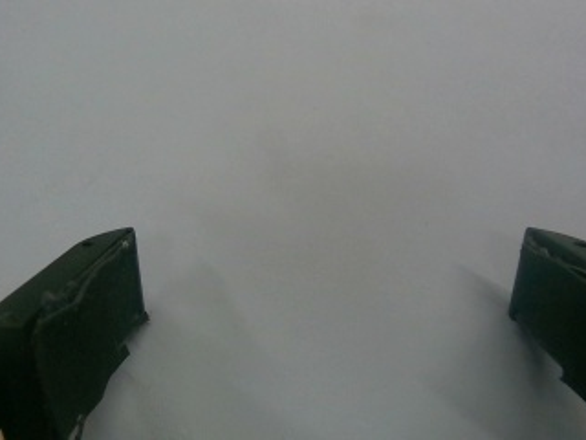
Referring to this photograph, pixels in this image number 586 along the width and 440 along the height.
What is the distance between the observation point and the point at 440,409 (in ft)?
0.306

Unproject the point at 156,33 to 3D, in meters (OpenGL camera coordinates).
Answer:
(-0.061, 0.083, -0.176)

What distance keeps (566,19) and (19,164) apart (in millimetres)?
236

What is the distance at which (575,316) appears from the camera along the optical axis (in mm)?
68

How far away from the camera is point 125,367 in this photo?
0.311 ft

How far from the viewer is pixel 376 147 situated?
134mm

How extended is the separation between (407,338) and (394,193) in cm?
4.4

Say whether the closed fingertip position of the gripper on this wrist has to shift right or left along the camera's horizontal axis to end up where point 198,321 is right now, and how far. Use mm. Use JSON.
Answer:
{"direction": "left", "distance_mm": 32}

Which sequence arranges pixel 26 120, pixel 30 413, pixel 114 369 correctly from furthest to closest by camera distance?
pixel 26 120 > pixel 114 369 > pixel 30 413

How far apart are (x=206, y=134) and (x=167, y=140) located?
1.3 cm

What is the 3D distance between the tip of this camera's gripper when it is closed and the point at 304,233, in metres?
0.007

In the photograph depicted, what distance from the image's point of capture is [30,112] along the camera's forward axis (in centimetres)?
14.5

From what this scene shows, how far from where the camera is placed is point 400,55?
16.6cm

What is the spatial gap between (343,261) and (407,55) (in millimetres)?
102

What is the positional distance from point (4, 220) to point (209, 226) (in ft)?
0.206

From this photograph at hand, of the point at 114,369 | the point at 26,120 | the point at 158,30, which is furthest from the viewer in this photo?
the point at 158,30

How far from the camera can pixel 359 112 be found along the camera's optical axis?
14.4cm

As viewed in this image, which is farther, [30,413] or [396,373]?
[396,373]

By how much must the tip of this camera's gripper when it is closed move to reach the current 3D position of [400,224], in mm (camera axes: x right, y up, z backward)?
(23, 7, -4)

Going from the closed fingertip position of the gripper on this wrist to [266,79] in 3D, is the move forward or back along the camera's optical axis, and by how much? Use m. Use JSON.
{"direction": "forward", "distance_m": 0.043}

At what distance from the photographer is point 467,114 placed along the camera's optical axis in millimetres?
143

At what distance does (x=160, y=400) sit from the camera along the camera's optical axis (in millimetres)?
91

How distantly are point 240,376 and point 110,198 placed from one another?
67mm

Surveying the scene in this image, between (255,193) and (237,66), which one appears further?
(237,66)

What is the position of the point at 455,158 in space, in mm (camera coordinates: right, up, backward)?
(53, 20, -131)

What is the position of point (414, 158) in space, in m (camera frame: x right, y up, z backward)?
(0.040, 0.020, -0.131)

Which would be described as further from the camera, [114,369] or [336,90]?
[336,90]
